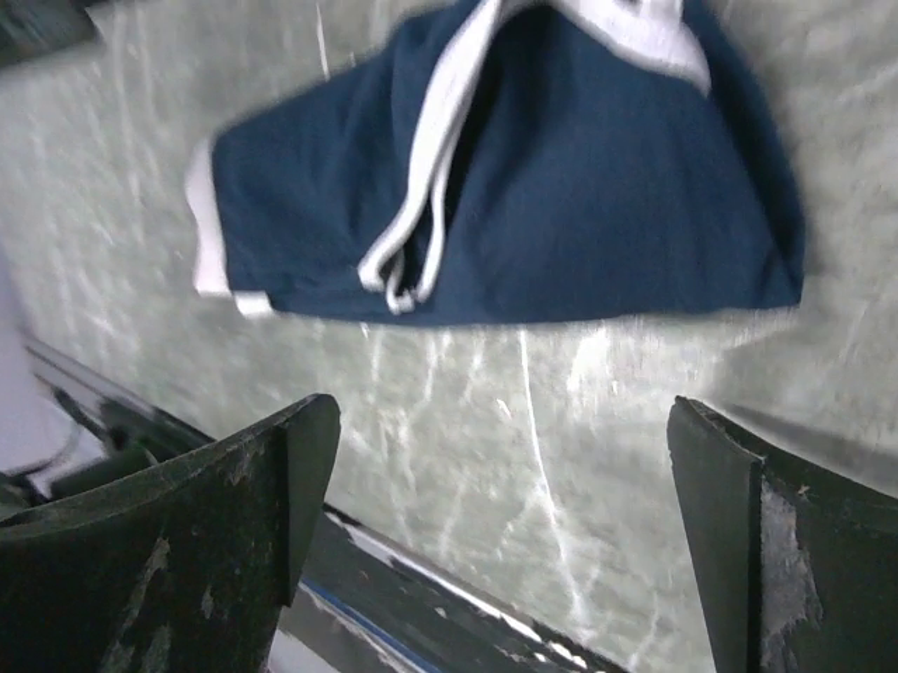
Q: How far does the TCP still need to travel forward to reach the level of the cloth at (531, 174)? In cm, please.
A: 4.6
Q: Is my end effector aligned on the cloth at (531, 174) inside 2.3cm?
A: No.
